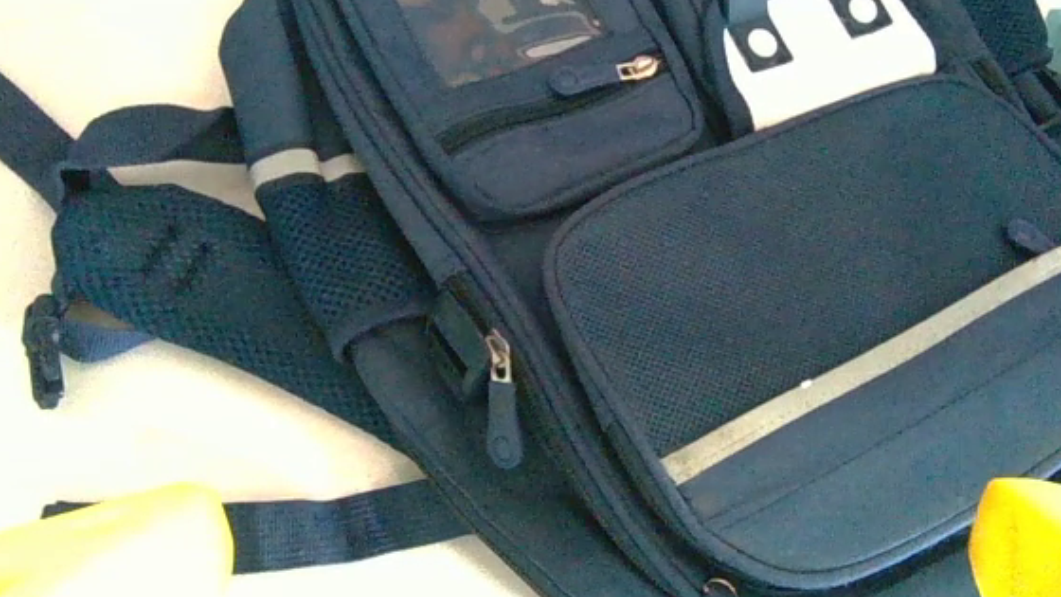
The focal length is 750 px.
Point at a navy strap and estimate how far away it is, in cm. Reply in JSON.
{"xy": [279, 535], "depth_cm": 26.9}
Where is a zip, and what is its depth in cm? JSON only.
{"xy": [588, 86], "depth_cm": 30.6}
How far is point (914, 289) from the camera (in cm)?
27.4
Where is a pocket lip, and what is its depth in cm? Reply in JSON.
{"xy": [595, 379], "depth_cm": 23.7}
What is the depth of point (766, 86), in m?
0.32
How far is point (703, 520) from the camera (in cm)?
21.9
